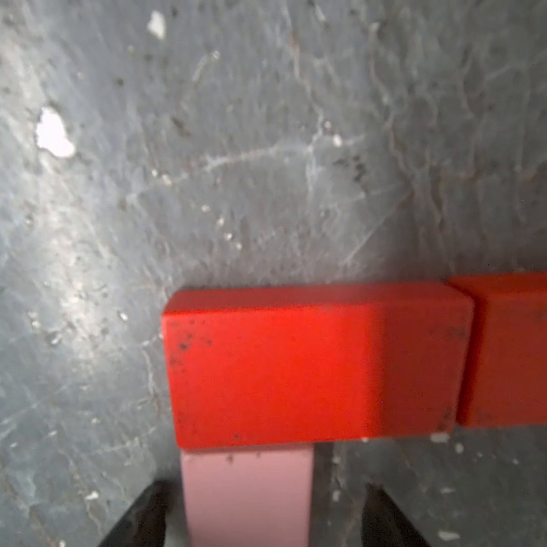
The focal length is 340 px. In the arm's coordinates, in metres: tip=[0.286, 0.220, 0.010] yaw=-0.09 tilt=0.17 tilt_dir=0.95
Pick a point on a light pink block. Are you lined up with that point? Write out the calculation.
Light pink block: at (246, 528)
Spot straight below the gripper: (270, 501)
Gap right in the image ≈ -0.006 m
Gap up in the image ≈ 0.004 m
Image right, in the arm's axes = (cos(yaw), sin(yaw)) = (cos(-0.09), sin(-0.09)) = (0.996, -0.090)
Image up, in the arm's axes = (-sin(yaw), cos(yaw)) = (0.090, 0.996)
Move = gap right · image right + gap up · image up = -0.006 · (0.996, -0.090) + 0.004 · (0.090, 0.996) = (-0.006, 0.005) m
Goal = tip + move = (0.286, 0.220) + (-0.006, 0.005) = (0.280, 0.225) m
Length of the move = √((-0.006)² + 0.005²) = 0.008 m
Lined up (within 0.02 m)? 0.008 < 0.02, so yes
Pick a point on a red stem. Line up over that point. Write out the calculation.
Red stem: at (315, 365)
Spot straight below the gripper: (270, 501)
Gap right in the image ≈ 0.008 m
Gap up in the image ≈ 0.046 m
Image right, in the arm's axes = (cos(yaw), sin(yaw)) = (cos(-0.09), sin(-0.09)) = (0.996, -0.090)
Image up, in the arm's axes = (-sin(yaw), cos(yaw)) = (0.090, 0.996)
Move = gap right · image right + gap up · image up = 0.008 · (0.996, -0.090) + 0.046 · (0.090, 0.996) = (0.012, 0.045) m
Goal = tip + move = (0.286, 0.220) + (0.012, 0.045) = (0.298, 0.265) m
Length of the move = √(0.012² + 0.045²) = 0.047 m
Lined up to begin with (within 0.02 m)? 0.047 ≥ 0.02, so no
